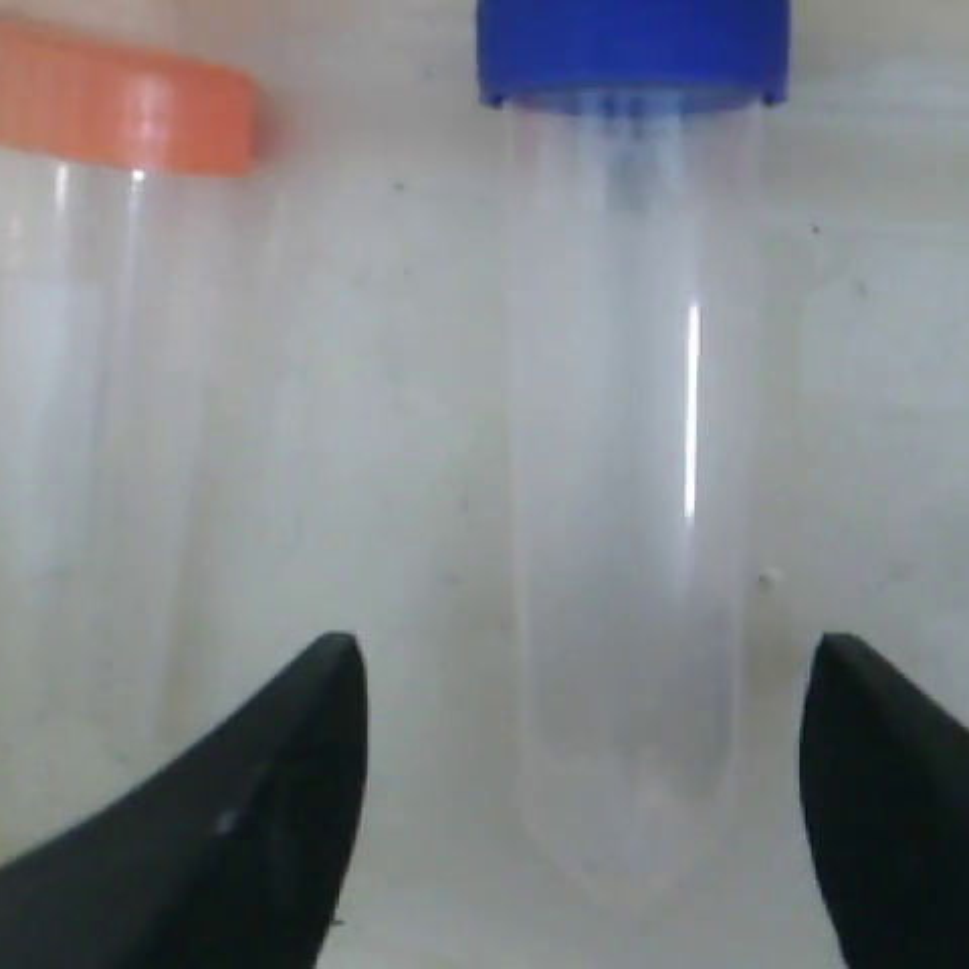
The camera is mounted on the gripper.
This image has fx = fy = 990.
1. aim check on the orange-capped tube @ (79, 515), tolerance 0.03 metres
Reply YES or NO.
NO.
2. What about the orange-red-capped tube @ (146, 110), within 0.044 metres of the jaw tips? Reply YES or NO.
NO.
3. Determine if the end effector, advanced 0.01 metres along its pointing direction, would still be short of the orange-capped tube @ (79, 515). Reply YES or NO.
YES.
